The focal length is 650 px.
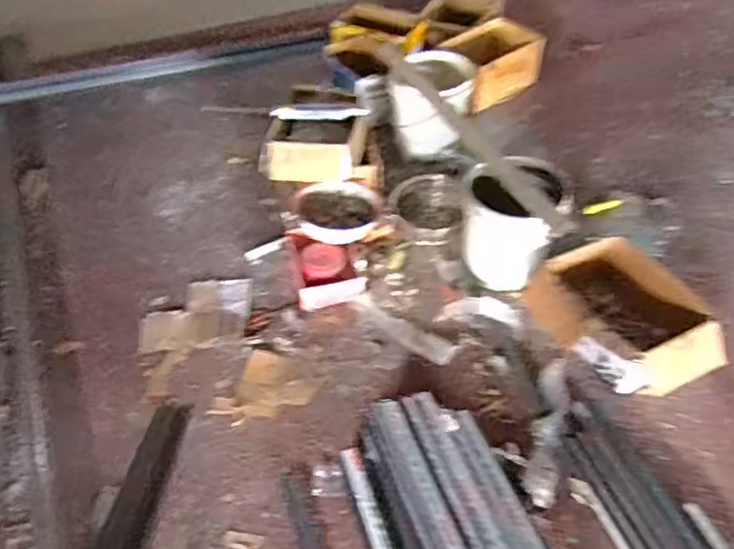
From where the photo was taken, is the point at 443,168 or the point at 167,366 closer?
the point at 167,366

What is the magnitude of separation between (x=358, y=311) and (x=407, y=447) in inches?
21.24

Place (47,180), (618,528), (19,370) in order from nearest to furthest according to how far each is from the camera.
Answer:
1. (618,528)
2. (19,370)
3. (47,180)

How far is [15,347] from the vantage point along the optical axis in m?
1.88

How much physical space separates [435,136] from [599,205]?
0.61 metres

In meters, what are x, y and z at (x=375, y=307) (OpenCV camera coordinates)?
(0.026, 0.101, 1.998)

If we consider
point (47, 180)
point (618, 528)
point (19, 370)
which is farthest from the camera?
point (47, 180)

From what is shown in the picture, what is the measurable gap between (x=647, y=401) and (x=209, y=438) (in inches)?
44.65

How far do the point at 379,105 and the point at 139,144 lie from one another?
3.239ft

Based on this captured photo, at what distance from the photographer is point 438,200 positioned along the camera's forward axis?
2.26m

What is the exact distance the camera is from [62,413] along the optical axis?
1743mm

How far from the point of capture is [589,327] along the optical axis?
71.04 inches

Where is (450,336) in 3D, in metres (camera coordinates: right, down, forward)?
(0.237, 0.177, 1.873)

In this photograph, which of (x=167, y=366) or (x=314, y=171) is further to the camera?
(x=314, y=171)

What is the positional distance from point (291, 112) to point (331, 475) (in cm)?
116.6

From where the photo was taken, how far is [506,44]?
107.12 inches

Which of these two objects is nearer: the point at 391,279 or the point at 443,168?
the point at 391,279

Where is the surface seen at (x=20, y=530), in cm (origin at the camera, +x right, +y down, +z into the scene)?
(-84.3, 62.3, 155.0)

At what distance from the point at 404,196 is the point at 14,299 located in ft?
4.32

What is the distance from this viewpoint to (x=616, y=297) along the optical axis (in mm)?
1799

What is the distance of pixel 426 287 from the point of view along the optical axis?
86.97 inches

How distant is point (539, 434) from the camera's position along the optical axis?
165.7cm

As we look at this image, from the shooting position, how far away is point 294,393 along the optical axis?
71.58 inches
